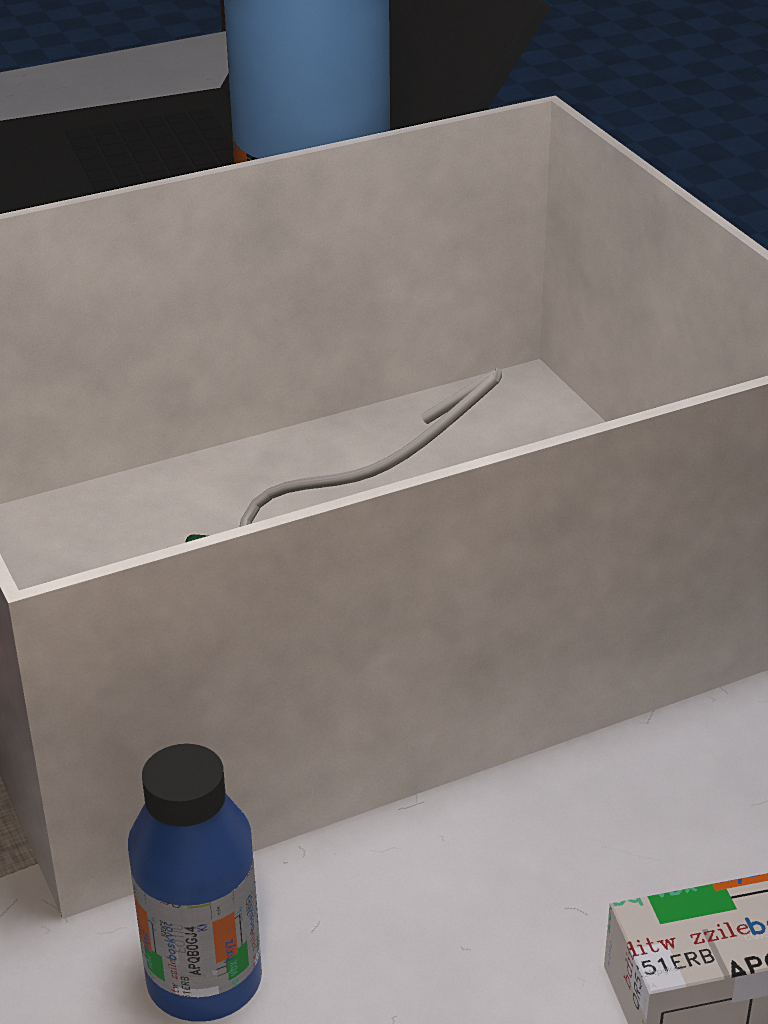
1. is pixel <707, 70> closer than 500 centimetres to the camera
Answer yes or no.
Yes
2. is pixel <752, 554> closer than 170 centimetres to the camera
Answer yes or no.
Yes
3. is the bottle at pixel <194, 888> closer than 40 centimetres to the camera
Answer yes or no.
No
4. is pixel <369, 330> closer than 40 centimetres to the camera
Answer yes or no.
No
